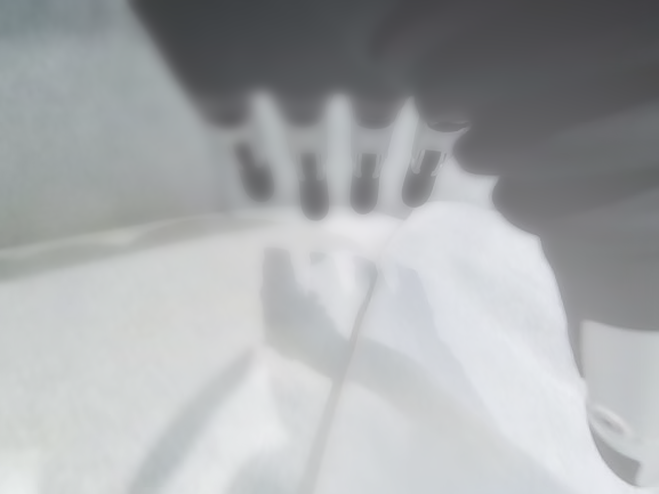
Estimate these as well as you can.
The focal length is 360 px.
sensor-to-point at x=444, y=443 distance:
0.108 m.
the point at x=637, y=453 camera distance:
0.071 m.
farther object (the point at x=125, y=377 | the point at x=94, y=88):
The point at x=94, y=88.
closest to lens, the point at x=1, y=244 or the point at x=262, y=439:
The point at x=262, y=439.
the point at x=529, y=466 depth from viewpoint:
0.104 m.
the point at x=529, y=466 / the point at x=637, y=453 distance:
0.042 m.
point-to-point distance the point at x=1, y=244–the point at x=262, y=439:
0.131 m.
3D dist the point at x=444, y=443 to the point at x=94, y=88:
0.172 m.
